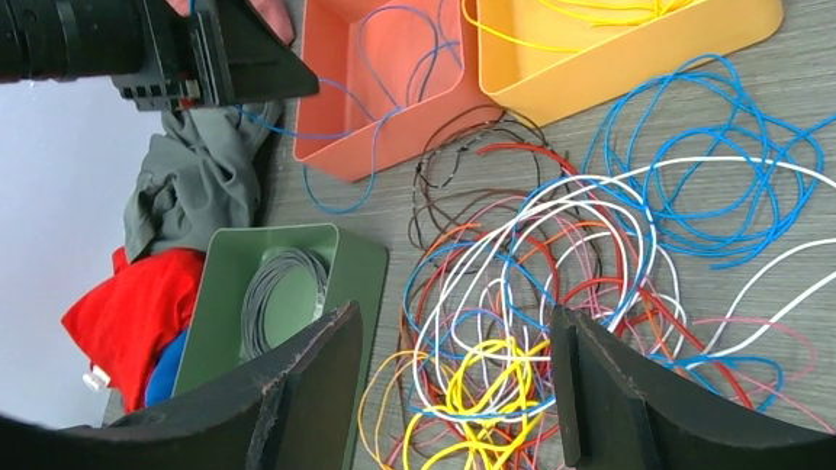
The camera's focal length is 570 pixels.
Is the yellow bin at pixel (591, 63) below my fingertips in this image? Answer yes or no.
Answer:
no
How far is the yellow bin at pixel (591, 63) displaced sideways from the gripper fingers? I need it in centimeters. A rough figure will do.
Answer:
right by 8 cm
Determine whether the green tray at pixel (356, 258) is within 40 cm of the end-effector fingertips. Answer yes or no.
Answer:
yes
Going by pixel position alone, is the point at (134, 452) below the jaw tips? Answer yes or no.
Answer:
yes
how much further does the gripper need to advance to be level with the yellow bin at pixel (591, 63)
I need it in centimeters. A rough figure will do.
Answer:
23 cm
